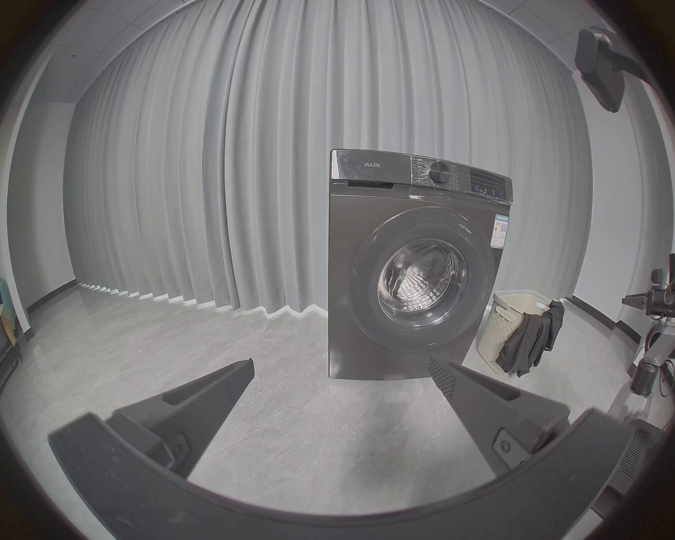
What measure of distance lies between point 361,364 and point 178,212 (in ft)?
4.617

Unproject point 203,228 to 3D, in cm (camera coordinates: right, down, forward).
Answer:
(-82.5, -25.6, 96.4)

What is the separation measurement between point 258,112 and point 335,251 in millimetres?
939

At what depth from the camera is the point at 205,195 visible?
899 mm

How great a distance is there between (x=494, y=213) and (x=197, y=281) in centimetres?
164.0

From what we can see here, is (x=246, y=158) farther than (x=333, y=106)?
Yes

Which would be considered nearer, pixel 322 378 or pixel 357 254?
pixel 357 254

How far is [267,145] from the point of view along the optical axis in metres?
0.854

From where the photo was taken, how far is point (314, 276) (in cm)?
112.2

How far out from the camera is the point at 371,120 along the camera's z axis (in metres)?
0.788

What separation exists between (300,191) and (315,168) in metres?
0.149

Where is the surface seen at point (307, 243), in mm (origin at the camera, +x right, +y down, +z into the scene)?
(-172, -152, 1059)

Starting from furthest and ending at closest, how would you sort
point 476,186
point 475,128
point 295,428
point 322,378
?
1. point 475,128
2. point 322,378
3. point 295,428
4. point 476,186

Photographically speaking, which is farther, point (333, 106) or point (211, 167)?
point (211, 167)

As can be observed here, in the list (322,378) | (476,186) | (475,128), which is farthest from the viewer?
(475,128)

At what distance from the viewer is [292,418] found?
0.528 meters

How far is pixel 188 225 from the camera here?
973mm

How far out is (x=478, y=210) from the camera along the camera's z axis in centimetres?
44.4

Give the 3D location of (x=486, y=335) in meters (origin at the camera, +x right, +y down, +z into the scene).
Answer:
(0.769, 0.340, 0.748)

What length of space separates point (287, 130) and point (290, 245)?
64.1 cm

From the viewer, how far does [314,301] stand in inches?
47.08

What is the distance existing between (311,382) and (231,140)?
129.7 centimetres

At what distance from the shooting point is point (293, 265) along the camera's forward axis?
1067mm
